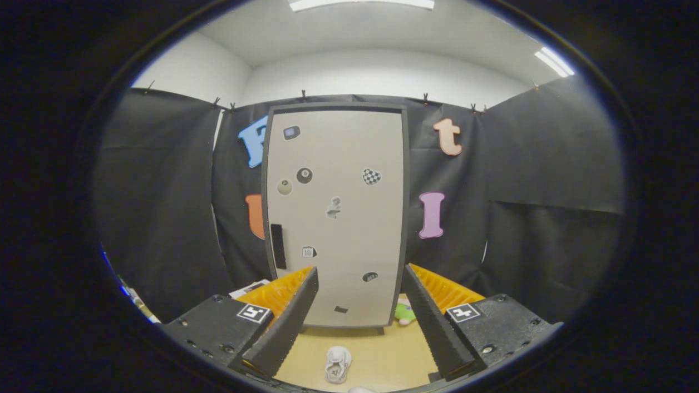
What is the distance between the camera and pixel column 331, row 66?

41.7 in

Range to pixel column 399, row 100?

40.6 in

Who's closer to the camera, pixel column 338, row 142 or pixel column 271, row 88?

pixel column 338, row 142

